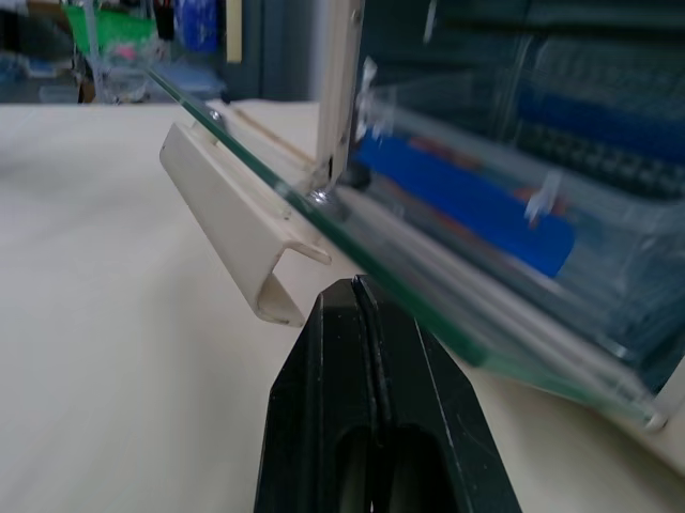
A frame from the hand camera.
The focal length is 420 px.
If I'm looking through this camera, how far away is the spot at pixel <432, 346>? I'd estimate 7.0 cm.
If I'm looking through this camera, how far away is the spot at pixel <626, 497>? I'd estimate 15.1 cm.
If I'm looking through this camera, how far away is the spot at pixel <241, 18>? I'd estimate 100.7 cm.
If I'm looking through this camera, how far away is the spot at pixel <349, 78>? I'd estimate 29.1 cm.
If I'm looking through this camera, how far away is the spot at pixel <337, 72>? I'd estimate 29.2 cm.
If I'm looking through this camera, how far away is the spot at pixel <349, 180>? I'd estimate 32.5 cm.
